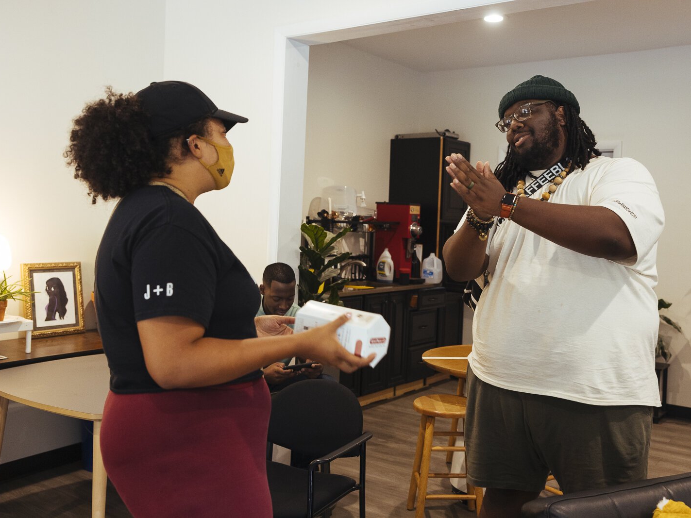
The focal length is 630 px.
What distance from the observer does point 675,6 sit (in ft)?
13.8

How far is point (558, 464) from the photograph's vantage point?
5.43 ft

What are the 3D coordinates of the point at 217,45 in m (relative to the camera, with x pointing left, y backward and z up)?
(0.74, -3.67, 1.23)

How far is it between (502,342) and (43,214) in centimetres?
278

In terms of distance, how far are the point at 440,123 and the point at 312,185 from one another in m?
1.88

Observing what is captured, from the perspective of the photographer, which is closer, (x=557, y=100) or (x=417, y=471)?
(x=557, y=100)

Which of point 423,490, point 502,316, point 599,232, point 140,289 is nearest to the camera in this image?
point 140,289

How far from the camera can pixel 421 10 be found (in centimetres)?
284

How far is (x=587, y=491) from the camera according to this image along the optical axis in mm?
1516

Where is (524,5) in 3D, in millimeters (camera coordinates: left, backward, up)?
(-755, -2637, 1070)

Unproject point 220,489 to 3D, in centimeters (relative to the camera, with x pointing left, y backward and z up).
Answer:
(24, -119, -43)

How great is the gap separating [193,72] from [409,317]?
2.70 meters

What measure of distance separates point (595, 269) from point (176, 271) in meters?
1.07

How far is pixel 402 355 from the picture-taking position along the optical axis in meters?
5.37

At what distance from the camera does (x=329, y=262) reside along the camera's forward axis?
13.0 ft

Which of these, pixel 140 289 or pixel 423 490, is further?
pixel 423 490

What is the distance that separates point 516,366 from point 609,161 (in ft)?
2.01

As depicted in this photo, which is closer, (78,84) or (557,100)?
(557,100)

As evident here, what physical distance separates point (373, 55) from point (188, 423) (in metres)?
5.19

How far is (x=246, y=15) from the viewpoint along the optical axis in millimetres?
3542

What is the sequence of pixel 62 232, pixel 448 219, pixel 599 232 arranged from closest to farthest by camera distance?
pixel 599 232 < pixel 62 232 < pixel 448 219

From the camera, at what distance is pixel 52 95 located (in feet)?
11.4

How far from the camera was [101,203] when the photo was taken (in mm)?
3735
